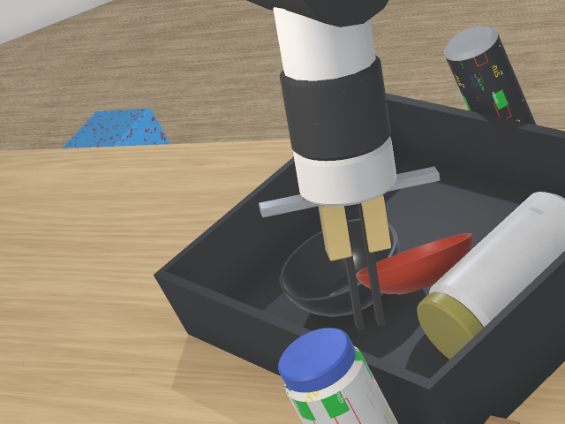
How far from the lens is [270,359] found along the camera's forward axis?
153.1 centimetres

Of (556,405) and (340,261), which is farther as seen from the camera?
(340,261)

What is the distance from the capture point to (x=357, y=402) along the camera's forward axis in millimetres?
1287

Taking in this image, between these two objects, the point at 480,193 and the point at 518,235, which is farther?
the point at 480,193

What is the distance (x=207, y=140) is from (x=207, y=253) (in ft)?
7.587

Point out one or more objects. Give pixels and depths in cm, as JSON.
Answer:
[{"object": "can", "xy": [486, 75], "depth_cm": 159.4}, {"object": "bowl", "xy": [418, 268], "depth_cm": 141.9}]

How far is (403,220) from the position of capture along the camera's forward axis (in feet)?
5.430

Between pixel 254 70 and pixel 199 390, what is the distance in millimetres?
2618

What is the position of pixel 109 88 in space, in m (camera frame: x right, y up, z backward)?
(-0.440, 0.314, -4.420)

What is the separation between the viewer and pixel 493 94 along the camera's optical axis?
5.261ft

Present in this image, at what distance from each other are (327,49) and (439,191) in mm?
642

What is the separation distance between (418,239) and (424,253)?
4.07 inches

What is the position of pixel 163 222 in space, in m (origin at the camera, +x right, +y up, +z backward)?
(-0.128, -0.011, -1.862)

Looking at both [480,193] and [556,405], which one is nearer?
[556,405]

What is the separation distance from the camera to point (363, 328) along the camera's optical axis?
114.6 cm

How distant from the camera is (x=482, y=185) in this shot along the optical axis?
1.645 metres

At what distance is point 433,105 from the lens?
5.437 feet

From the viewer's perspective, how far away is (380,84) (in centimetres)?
107.2
